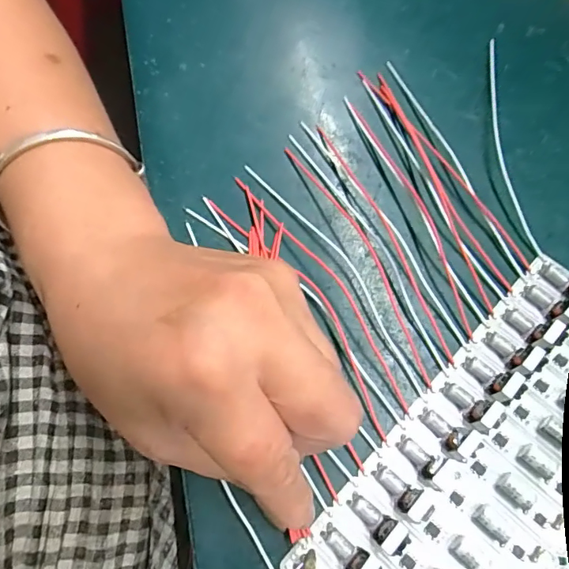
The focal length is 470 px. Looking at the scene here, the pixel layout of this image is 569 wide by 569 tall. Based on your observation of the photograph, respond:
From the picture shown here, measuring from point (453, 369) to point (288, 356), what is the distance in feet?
0.317

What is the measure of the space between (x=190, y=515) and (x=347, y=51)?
0.829ft

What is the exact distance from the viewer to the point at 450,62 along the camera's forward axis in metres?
0.269

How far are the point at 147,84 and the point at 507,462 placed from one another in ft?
0.842

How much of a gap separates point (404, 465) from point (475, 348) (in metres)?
0.060

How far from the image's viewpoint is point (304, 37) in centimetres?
28.2

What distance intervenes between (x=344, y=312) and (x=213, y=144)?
11.3 centimetres

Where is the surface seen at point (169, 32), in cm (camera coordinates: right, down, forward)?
(-6.7, -14.7, 27.6)

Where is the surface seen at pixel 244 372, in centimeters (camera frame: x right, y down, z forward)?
(-1.1, 2.4, 13.0)

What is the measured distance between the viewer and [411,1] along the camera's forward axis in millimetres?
291

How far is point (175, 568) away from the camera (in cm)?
21.8

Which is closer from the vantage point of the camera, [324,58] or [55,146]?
[55,146]

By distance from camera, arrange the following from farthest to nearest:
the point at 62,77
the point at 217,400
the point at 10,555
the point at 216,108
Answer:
1. the point at 216,108
2. the point at 62,77
3. the point at 10,555
4. the point at 217,400

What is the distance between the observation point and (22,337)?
21.2cm

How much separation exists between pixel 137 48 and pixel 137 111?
0.043 m

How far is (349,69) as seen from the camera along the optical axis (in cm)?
27.0

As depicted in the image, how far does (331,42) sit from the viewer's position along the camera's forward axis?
0.279m

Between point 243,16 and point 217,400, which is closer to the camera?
point 217,400

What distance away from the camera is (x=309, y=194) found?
0.240 m

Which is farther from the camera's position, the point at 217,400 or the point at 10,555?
the point at 10,555

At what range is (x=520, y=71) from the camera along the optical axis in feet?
0.897

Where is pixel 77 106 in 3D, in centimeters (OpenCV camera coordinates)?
(-9.2, -7.9, 21.0)

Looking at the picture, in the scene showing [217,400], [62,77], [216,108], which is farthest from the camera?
[216,108]
